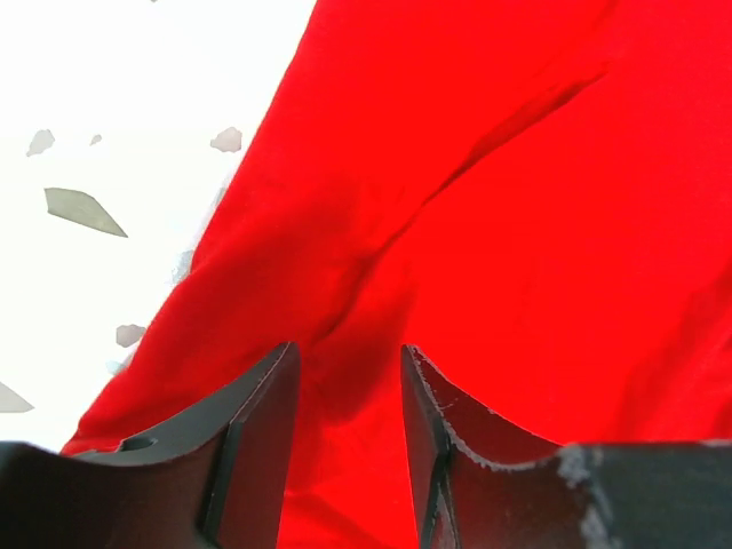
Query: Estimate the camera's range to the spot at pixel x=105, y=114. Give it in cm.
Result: 13.9 cm.
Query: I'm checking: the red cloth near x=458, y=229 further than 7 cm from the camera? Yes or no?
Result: Yes.
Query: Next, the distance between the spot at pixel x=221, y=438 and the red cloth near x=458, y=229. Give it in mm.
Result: 119 mm.
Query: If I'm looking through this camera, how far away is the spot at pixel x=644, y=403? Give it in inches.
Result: 8.6 in.
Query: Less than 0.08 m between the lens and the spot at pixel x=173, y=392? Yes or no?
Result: No.
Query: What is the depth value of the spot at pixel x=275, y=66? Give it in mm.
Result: 145 mm.
